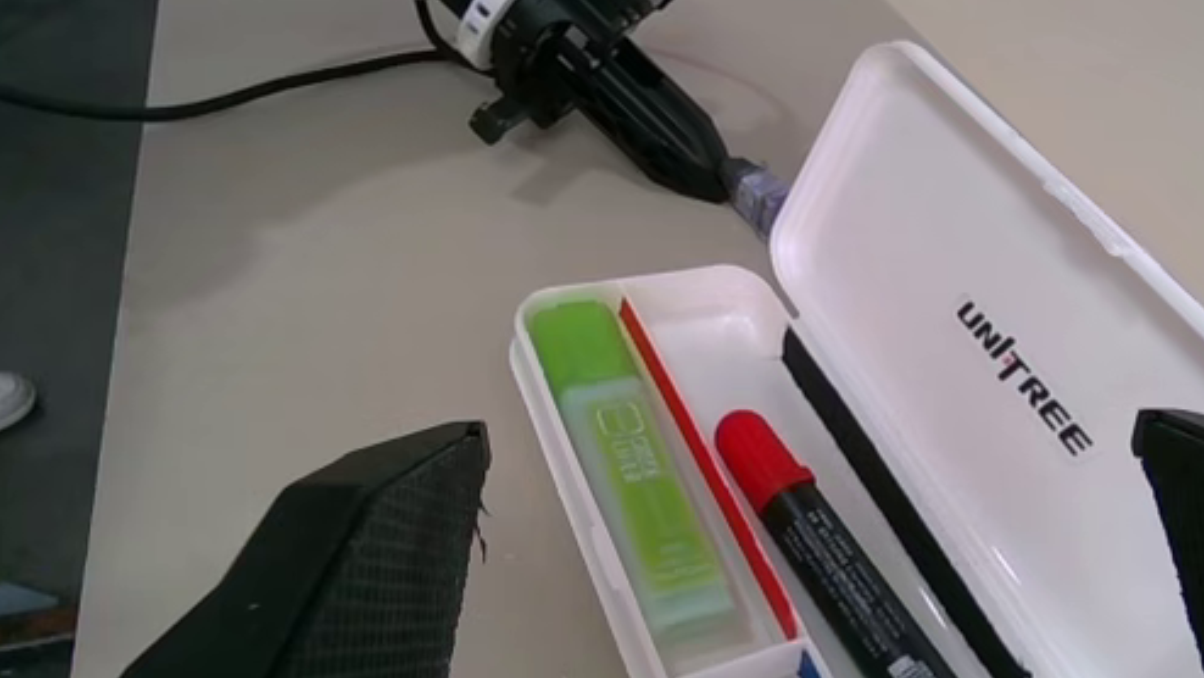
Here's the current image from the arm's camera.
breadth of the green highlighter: 22 millimetres.
